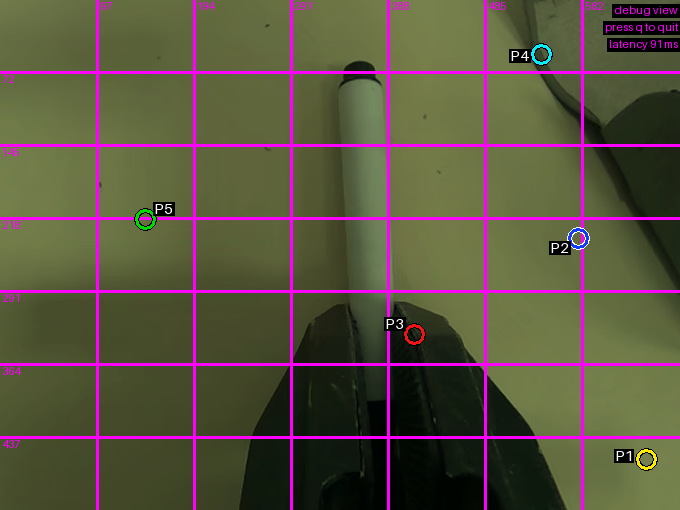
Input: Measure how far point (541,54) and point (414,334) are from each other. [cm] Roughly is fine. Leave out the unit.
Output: 9
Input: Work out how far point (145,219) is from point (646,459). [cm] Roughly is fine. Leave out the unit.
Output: 12
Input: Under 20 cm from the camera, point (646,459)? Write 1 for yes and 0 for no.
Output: 1
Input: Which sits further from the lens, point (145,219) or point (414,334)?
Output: point (145,219)
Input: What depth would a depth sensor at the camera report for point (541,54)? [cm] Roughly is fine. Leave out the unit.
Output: 13
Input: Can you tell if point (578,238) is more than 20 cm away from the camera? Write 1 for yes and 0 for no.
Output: 0
